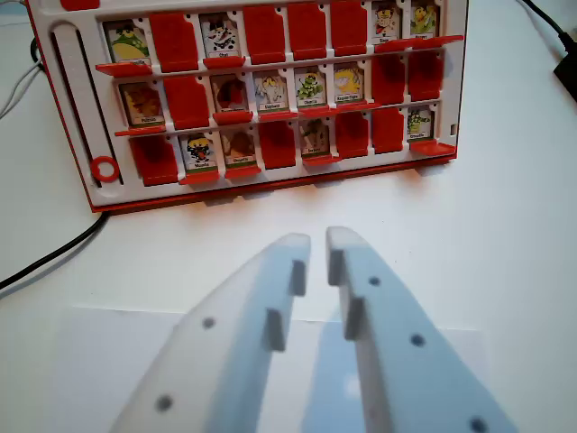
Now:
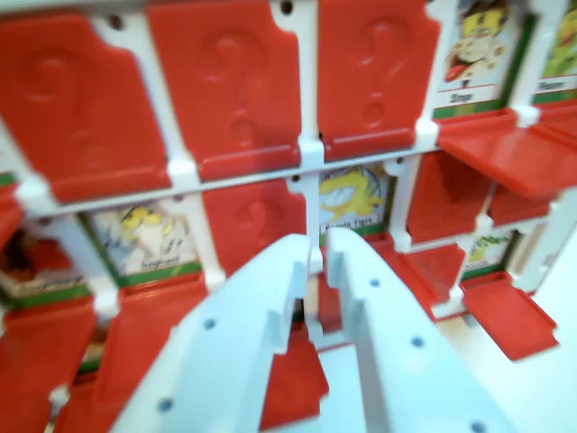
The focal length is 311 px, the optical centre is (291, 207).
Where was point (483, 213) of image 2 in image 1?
[405, 91]
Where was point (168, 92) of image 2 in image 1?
[288, 28]
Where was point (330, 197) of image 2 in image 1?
[338, 81]
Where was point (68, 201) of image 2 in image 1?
[255, 63]
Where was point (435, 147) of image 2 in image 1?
[374, 53]
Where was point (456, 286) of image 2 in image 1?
[404, 139]
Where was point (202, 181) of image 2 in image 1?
[294, 60]
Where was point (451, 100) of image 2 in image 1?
[380, 41]
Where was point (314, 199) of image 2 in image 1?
[330, 77]
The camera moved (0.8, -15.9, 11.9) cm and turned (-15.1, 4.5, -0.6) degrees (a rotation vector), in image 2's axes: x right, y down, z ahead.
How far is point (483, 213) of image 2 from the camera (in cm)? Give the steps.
Same point in image 1: (405, 91)
Lens distortion: small
With the camera's turn undone = (405, 91) rotated by (15.1, -4.5, 0.6) degrees = (394, -9)
Disparity in y = -9 - 213 = -222 px
Pixels from centre = -9 - 207 = -216 px
Depth = (focal length * move down - pixels from centre * move ahead) / disparity = (311 * (-15.9) - (-216) * 11.9) / (-222) = (-4944.9 - (-2570.4)) / (-222) = -2374.5 / (-222) = 10.7 cm
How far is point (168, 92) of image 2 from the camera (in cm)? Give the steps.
Same point in image 1: (288, 28)
Lens distortion: small
With the camera's turn undone = (288, 28) rotated by (15.1, -4.5, 0.6) degrees = (263, -106)
Disparity in y = -106 - 92 = -198 px
Pixels from centre = -106 - 207 = -313 px
Depth = (focal length * move down - pixels from centre * move ahead) / disparity = (311 * (-15.9) - (-313) * 11.9) / (-198) = (-4944.9 - (-3724.7)) / (-198) = -1220.2 / (-198) = 6.2 cm
